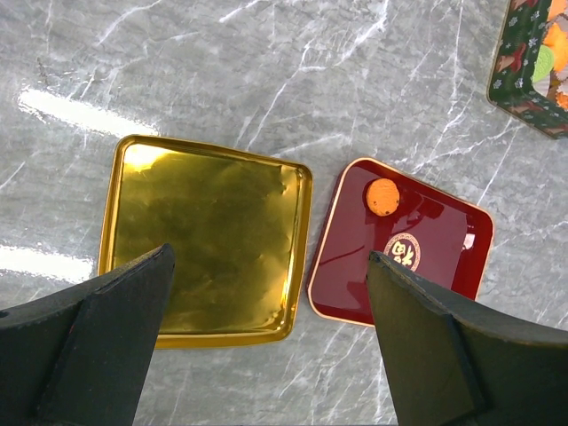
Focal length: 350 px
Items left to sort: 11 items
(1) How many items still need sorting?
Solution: 11 items
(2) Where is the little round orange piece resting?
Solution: On the dark red tray
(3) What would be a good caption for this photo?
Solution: A dark gripper hovers over two trays on a grey marble-patterned surface.
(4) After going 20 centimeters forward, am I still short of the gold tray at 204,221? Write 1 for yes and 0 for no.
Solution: 0
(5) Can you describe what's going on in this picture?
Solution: Two shallow trays, one shiny gold and one dark red, sit on a grey marble-patterned surface, with a small orange disc on the red one. A patterned container holding colourful items is partly visible in the upper right corner. Two dark gripper fingers reach in from the bottom of the view.
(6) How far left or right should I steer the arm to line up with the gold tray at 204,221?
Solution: 6.6 centimeters left
